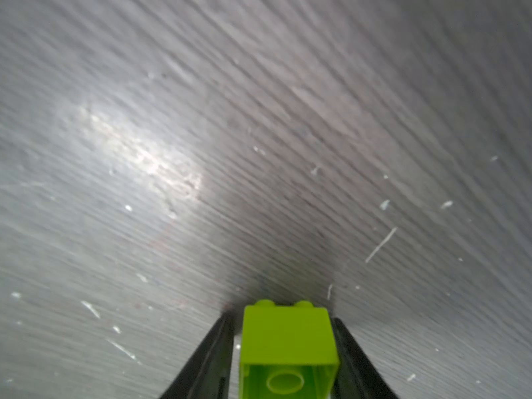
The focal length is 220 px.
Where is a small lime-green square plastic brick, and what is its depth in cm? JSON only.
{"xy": [289, 362], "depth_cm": 7.2}
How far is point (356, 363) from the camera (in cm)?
6.7
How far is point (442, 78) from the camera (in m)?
0.059
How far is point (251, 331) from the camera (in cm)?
7.8
